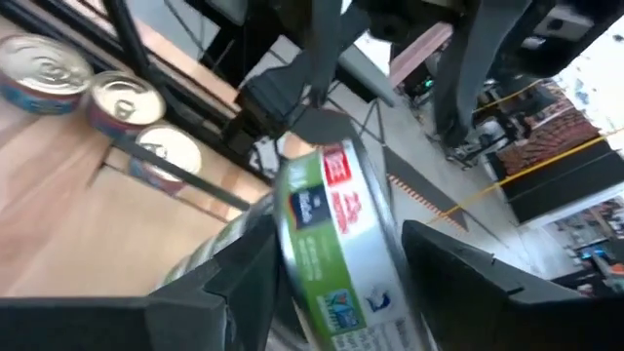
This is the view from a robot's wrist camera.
For someone behind the camera facing the same way, is the lid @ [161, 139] on their left-hand side? Answer: yes
From the camera's view, if the gripper moved a little rightward, would the space between it and the lid get smaller or larger? Answer: larger
